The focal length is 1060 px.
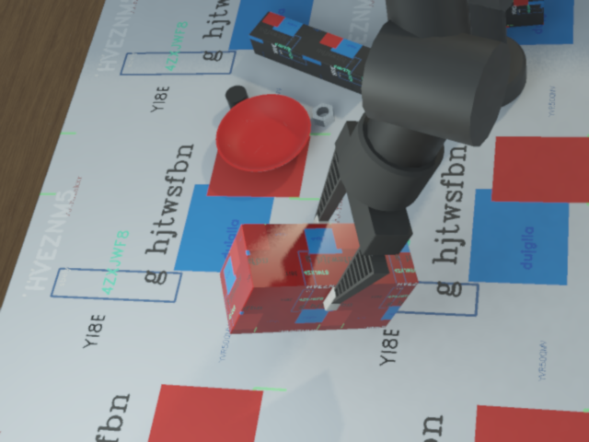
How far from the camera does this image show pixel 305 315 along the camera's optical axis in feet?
3.383

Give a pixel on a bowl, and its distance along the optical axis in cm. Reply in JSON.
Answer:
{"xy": [263, 133], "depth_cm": 134.6}

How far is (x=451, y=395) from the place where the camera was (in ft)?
3.631

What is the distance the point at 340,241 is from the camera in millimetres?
1018

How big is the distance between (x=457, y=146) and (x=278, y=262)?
15.14 inches

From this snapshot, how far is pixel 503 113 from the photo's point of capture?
4.242ft

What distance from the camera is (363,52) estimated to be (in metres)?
1.341

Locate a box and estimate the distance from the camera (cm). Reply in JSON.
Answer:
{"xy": [310, 51], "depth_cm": 136.0}

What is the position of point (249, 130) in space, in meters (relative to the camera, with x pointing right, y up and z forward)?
(-0.057, 0.115, 1.353)

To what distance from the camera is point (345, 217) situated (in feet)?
4.118

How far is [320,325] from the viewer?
1057mm

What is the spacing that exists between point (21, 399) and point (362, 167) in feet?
1.852

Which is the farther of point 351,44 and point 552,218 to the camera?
point 351,44

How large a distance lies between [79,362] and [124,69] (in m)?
0.443

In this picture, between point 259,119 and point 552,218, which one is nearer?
point 552,218

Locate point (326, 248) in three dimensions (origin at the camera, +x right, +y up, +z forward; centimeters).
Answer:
(3.0, -2.6, 100.9)

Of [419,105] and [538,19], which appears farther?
[538,19]

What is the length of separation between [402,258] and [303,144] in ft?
1.028

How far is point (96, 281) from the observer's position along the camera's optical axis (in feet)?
4.187
